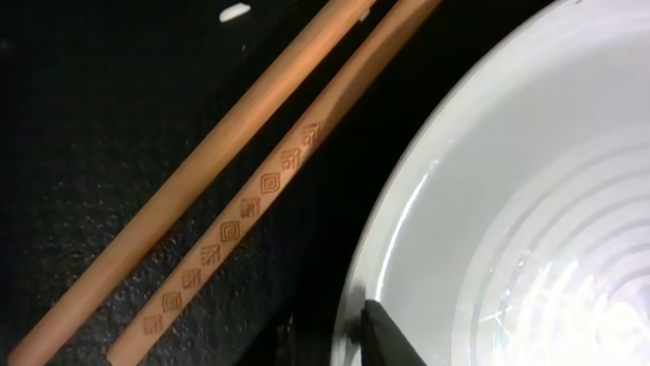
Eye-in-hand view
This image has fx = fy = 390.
Point (479, 2) has a depth from the camera of 10 cm.
From the lens, point (564, 61) is about 10 cm away.
Point (393, 53) appears at a camera distance of 10 cm.
The direct distance between point (177, 334) and point (393, 53) works out to 9 cm.
From the look of it, point (213, 74) is 9 cm from the camera.
Point (432, 191) lies at roughly 10 cm from the camera.
